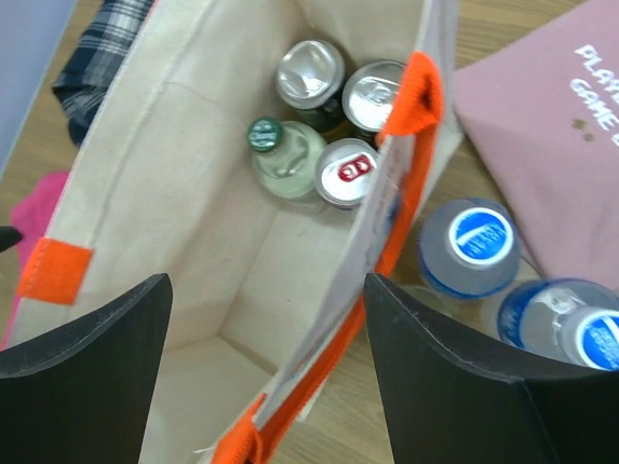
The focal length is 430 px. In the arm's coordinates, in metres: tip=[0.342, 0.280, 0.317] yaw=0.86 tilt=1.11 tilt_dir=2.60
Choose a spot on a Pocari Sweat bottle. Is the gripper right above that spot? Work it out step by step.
Pocari Sweat bottle: pixel (470, 254)
Spot straight below the gripper: (374, 302)
Error right in the picture ≈ 0.075 m
Error up in the picture ≈ 0.018 m
Picture right, in the arm's axes = (cos(yaw), sin(yaw)) = (cos(0.86), sin(0.86)) = (0.652, 0.758)
Picture up, in the arm's axes = (-sin(yaw), cos(yaw)) = (-0.758, 0.652)
Move = error right · picture right + error up · picture up = 0.075 · (0.652, 0.758) + 0.018 · (-0.758, 0.652) = (0.035, 0.069) m
Target = tip + move = (0.342, 0.280) + (0.035, 0.069) = (0.377, 0.349) m
Distance to move = √(0.035² + 0.069²) = 0.077 m
Lined up (within 0.02 m)? 0.077 ≥ 0.02, so no
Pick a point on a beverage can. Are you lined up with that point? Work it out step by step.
Beverage can: pixel (346, 167)
Spot straight below the gripper: (374, 302)
Error right in the picture ≈ 0.002 m
Error up in the picture ≈ 0.097 m
Picture right, in the arm's axes = (cos(yaw), sin(yaw)) = (cos(0.86), sin(0.86)) = (0.652, 0.758)
Picture up, in the arm's axes = (-sin(yaw), cos(yaw)) = (-0.758, 0.652)
Move = error right · picture right + error up · picture up = 0.002 · (0.652, 0.758) + 0.097 · (-0.758, 0.652) = (-0.072, 0.065) m
Target = tip + move = (0.342, 0.280) + (-0.072, 0.065) = (0.270, 0.345) m
Distance to move = √((-0.072)² + 0.065²) = 0.097 m
Lined up (within 0.02 m)? 0.097 ≥ 0.02, so no
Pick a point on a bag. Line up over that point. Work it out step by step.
Bag: pixel (163, 196)
Spot straight below the gripper: (374, 302)
Error right in the picture ≈ -0.121 m
Error up in the picture ≈ 0.074 m
Picture right, in the arm's axes = (cos(yaw), sin(yaw)) = (cos(0.86), sin(0.86)) = (0.652, 0.758)
Picture up, in the arm's axes = (-sin(yaw), cos(yaw)) = (-0.758, 0.652)
Move = error right · picture right + error up · picture up = -0.121 · (0.652, 0.758) + 0.074 · (-0.758, 0.652) = (-0.135, -0.043) m
Target = tip + move = (0.342, 0.280) + (-0.135, -0.043) = (0.207, 0.237) m
Distance to move = √((-0.135)² + (-0.043)²) = 0.142 m
Lined up to begin with (within 0.02 m)? 0.142 ≥ 0.02, so no
